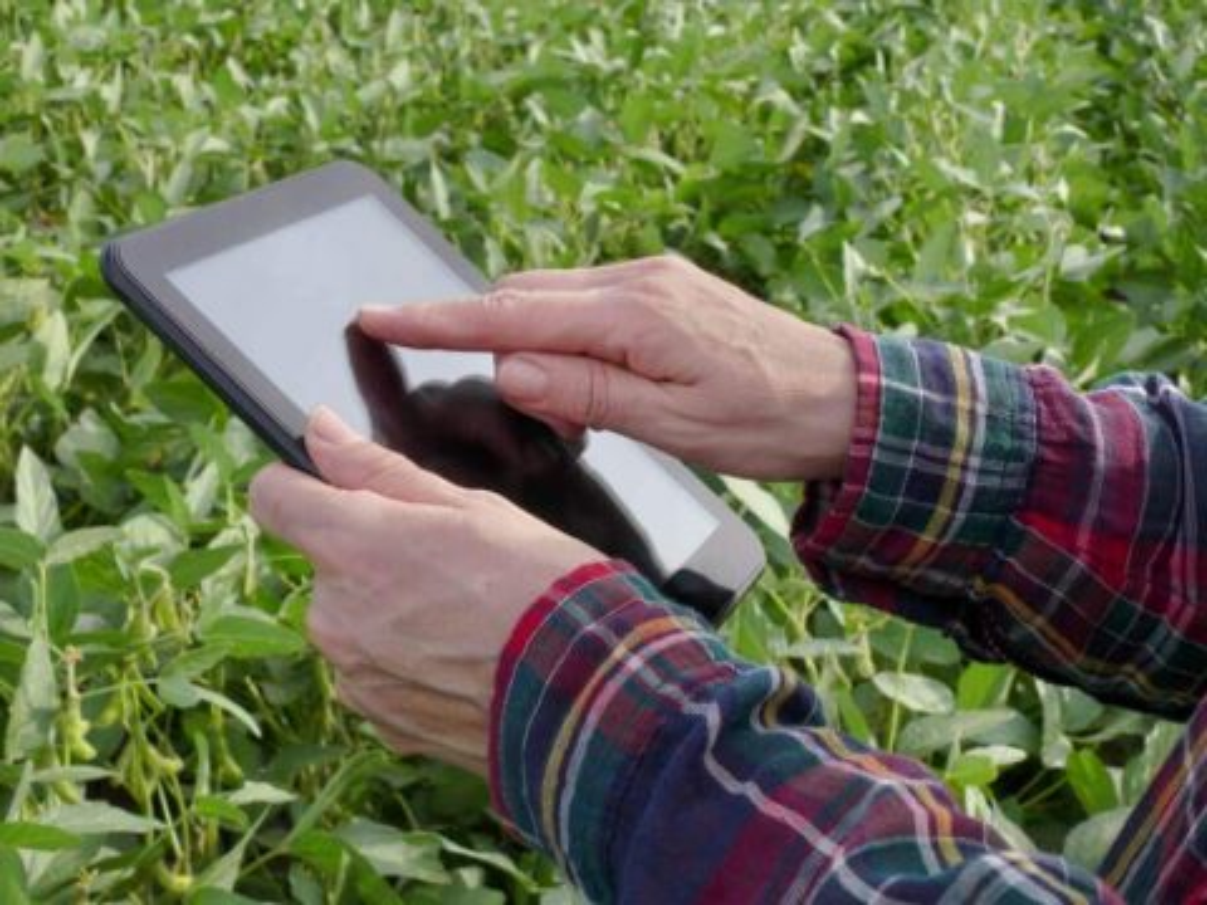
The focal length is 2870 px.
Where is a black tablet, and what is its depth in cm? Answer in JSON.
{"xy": [413, 403], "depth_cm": 87.3}
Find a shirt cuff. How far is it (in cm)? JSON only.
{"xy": [921, 481], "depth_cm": 87.2}
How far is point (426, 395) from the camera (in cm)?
87.9
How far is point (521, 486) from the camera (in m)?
0.876
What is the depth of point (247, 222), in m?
0.881
